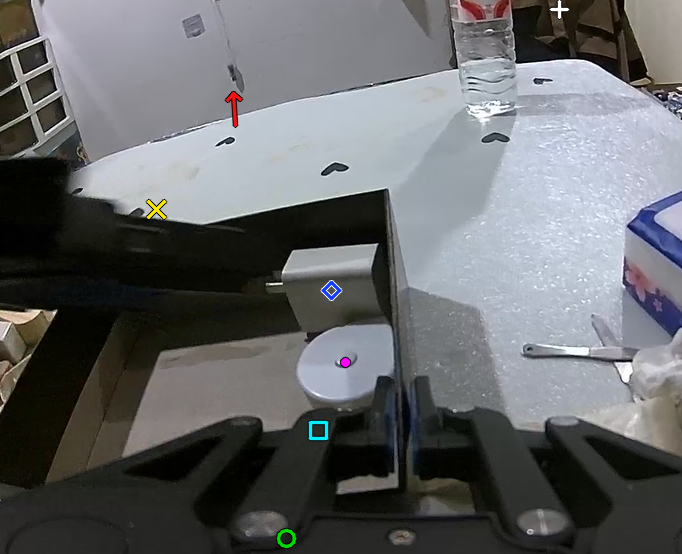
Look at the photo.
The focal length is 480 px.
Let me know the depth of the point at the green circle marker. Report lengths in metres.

0.054 m

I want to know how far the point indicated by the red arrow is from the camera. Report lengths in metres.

1.222 m

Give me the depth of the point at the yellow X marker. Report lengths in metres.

0.489 m

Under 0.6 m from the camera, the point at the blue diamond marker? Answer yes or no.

yes

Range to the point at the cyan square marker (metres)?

0.085 m

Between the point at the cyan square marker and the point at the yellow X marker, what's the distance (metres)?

0.460 m

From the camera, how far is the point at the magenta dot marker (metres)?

0.231 m

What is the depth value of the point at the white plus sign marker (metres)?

0.938 m

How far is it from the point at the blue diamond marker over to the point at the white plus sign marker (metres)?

1.081 m

